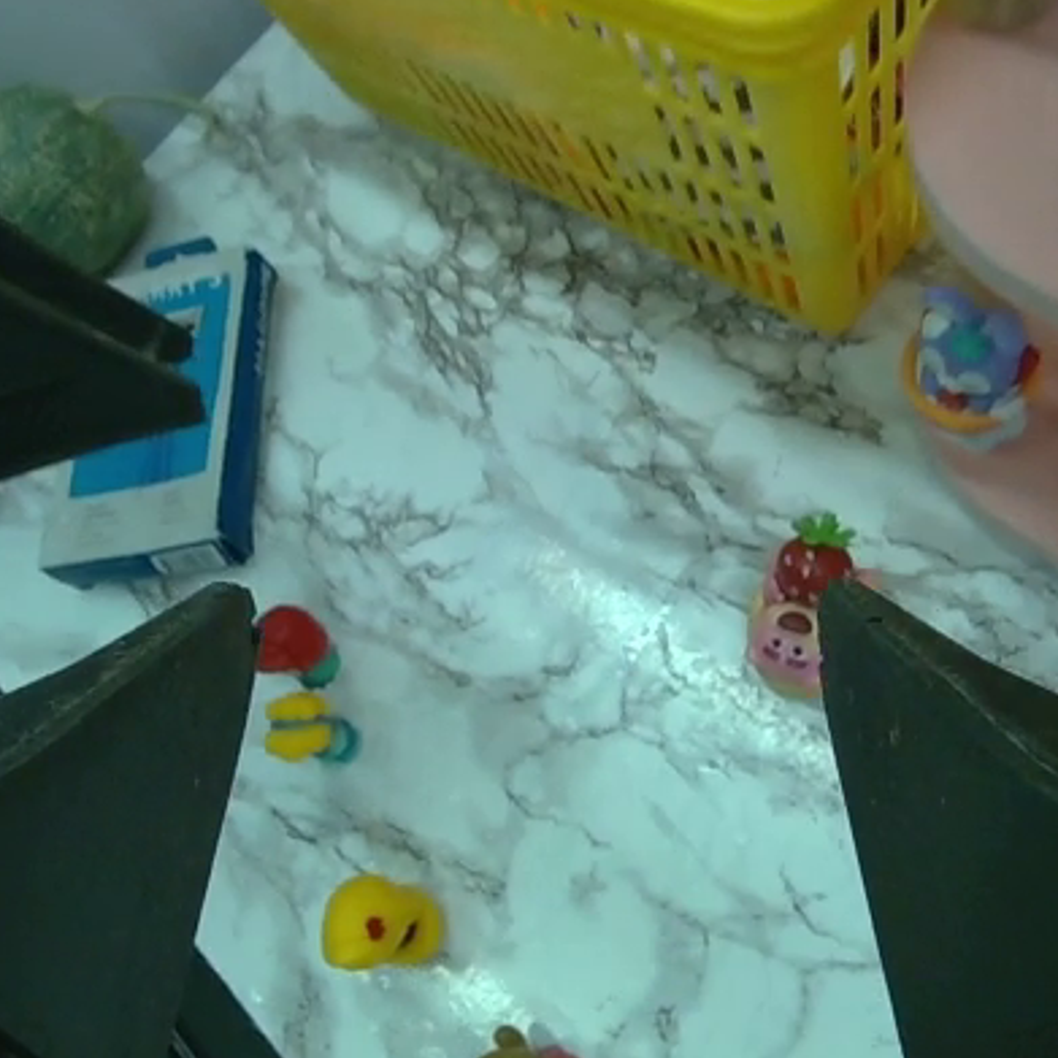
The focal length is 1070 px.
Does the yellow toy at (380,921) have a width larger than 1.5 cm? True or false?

True.

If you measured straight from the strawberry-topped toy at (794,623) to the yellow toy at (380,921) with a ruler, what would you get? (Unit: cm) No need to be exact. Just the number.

20

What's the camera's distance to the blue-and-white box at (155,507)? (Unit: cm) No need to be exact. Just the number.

57

